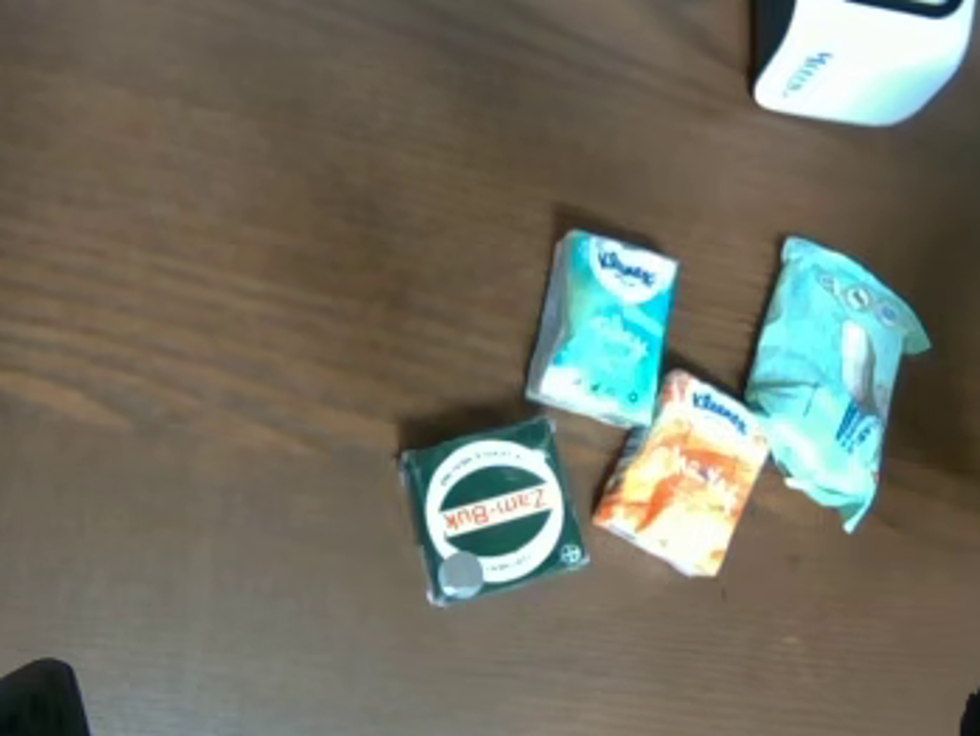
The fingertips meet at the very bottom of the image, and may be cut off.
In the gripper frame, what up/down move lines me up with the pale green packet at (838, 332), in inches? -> down by 3.2 in
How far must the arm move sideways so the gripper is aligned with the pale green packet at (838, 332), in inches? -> right by 5.5 in
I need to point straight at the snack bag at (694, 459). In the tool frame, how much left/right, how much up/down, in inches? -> right by 2.9 in, then down by 4.7 in
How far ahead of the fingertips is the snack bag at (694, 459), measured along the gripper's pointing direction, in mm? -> about 258 mm
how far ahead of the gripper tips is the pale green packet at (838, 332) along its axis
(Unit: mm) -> about 304 mm
